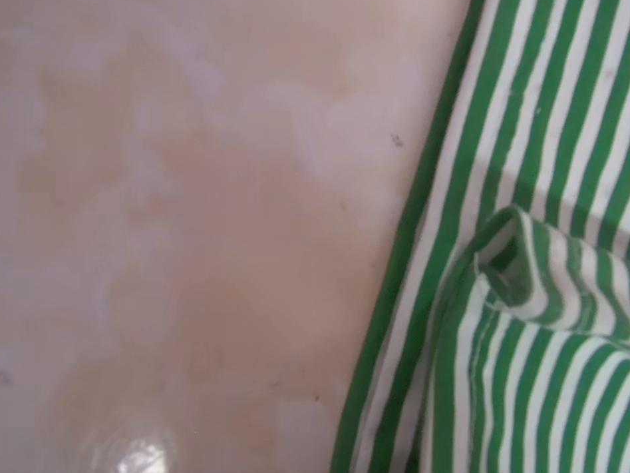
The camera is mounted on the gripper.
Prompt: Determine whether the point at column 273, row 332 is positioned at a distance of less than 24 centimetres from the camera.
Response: yes

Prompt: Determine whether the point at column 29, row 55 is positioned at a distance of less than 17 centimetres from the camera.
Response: yes

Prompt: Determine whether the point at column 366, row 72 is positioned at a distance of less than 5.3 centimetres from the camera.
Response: no

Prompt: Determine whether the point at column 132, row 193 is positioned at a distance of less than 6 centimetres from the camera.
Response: no

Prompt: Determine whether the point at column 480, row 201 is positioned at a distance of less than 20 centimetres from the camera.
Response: yes

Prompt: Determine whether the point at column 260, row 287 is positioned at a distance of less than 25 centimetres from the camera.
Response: yes

